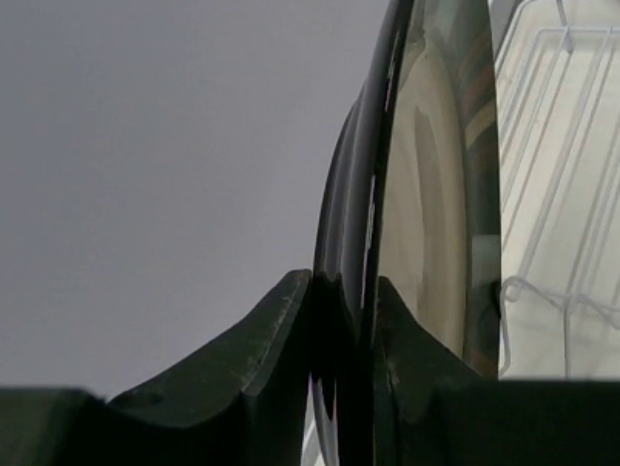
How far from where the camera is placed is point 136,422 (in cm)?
4.3

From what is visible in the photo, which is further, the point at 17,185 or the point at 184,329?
the point at 184,329

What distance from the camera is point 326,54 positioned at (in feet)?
1.13

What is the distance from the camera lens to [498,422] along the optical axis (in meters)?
0.03

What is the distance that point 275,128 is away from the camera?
0.33m

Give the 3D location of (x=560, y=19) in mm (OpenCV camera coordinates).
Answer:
(185, -158, 427)

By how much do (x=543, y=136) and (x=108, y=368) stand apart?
30.7 centimetres

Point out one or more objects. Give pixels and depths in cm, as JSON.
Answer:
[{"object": "round black-rimmed beige plate", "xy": [438, 179], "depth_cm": 22.1}]

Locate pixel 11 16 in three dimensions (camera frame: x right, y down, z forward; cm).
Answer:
(-10.4, -7.6, 21.7)

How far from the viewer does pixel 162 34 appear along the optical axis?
0.26 metres

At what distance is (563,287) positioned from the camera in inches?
13.93

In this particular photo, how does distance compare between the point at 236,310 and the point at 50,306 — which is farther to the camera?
the point at 236,310

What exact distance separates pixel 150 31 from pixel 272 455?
21.8 centimetres

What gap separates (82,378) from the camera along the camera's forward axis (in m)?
0.27

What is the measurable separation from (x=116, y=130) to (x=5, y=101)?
45mm

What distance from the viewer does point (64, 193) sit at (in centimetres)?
24.4

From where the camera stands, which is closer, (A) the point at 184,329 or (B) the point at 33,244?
(B) the point at 33,244

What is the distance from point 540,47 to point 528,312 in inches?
8.13
